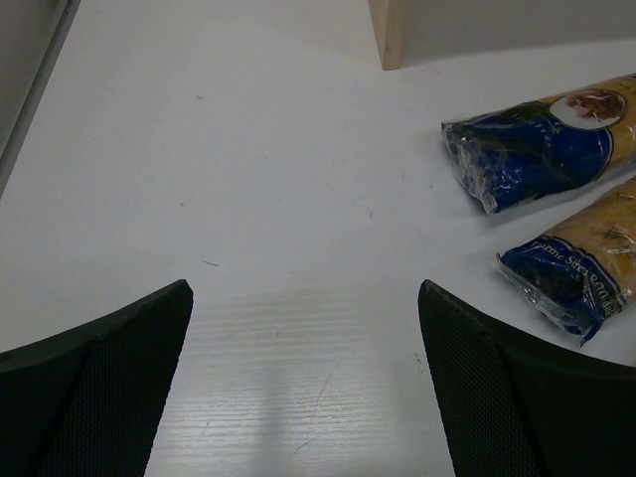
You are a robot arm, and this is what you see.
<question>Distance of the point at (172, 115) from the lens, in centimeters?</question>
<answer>About 34.5 centimeters</answer>
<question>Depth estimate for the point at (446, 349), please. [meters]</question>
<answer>About 0.115 meters</answer>
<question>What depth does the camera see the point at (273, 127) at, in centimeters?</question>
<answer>About 32.7 centimeters</answer>
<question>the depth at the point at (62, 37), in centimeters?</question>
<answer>About 43.1 centimeters</answer>
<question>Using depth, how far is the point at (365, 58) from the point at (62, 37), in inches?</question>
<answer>About 13.5 inches</answer>
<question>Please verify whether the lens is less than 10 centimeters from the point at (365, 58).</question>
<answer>No</answer>
